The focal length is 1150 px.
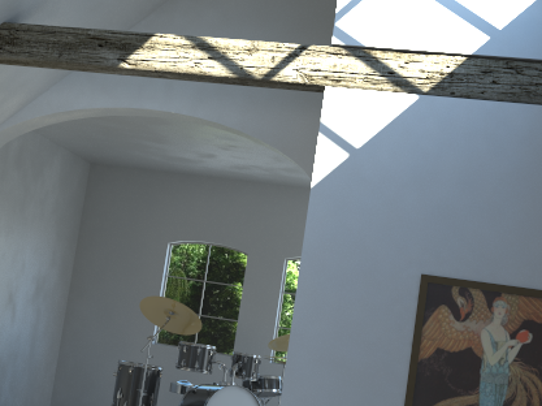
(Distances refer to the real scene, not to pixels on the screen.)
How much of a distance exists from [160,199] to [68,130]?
2154 mm

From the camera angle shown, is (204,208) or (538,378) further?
(204,208)

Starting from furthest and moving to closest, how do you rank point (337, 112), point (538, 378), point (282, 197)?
point (282, 197), point (337, 112), point (538, 378)

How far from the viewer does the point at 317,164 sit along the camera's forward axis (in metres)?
6.67

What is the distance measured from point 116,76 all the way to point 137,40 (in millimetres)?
1379

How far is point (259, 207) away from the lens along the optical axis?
1331cm

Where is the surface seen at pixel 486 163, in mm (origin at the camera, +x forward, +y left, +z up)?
(6505, -1172, 218)

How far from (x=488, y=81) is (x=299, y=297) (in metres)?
1.59

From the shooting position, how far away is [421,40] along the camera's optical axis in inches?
263

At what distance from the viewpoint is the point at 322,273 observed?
6.57 metres

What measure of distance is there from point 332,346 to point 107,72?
2.21 metres

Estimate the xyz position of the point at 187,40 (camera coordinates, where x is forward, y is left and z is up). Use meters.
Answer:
(6.94, 0.50, 0.98)

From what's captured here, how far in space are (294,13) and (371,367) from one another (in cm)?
285

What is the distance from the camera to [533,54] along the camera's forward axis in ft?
21.5

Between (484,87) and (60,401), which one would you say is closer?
(484,87)

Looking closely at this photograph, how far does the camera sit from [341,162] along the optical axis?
6.65 meters

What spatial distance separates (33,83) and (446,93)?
10.2 ft

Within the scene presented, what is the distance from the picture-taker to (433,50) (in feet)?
21.8

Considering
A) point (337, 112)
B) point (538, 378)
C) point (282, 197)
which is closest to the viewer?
point (538, 378)

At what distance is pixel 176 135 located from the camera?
11085 millimetres

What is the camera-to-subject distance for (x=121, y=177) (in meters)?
13.7

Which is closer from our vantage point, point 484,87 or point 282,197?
point 484,87

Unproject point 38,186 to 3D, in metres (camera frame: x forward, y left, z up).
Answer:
(12.28, 2.51, 0.18)
